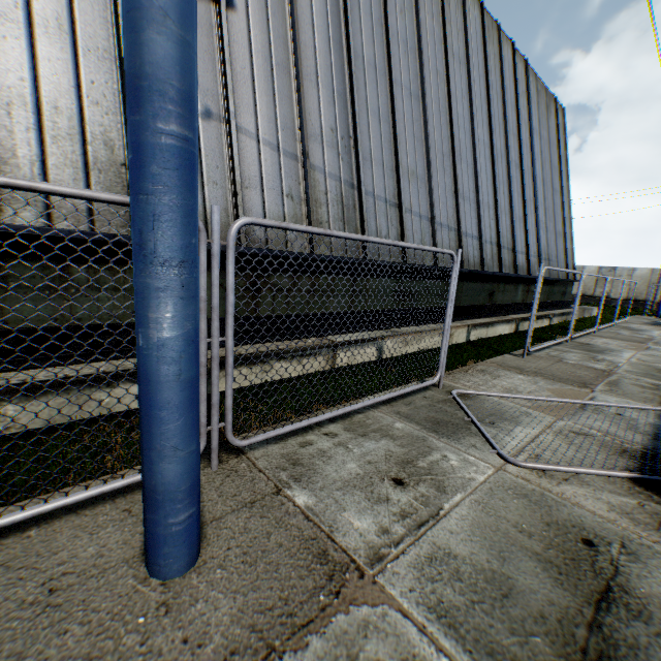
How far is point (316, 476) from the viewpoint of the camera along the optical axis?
2928 mm

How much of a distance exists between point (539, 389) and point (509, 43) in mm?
15474

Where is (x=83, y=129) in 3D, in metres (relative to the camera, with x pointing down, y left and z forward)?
(-2.45, 3.01, 4.03)

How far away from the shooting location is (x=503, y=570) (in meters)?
2.12

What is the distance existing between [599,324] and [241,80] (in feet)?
59.9

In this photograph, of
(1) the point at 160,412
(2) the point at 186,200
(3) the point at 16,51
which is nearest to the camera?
(2) the point at 186,200

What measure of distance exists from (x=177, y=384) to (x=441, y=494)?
7.68 ft

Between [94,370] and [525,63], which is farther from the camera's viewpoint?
[525,63]

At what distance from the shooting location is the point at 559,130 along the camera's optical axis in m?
18.0

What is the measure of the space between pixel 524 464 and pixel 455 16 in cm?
1365

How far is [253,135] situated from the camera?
5570mm

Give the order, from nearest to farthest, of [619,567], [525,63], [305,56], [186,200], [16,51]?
1. [186,200]
2. [619,567]
3. [16,51]
4. [305,56]
5. [525,63]

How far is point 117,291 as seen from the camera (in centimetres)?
431

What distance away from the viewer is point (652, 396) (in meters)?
5.79

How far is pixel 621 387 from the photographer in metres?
6.14

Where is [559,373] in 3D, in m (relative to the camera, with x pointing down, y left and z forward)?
(0.88, -4.72, 6.81)

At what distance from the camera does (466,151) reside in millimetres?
10656

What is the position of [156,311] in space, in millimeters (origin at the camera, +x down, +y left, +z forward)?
(-93, 844, 1603)

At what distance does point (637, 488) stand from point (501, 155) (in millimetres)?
12974

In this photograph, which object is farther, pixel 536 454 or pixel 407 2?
pixel 407 2

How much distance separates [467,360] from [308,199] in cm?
500

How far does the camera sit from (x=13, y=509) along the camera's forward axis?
2.33 metres

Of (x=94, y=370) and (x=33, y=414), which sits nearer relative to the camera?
(x=33, y=414)
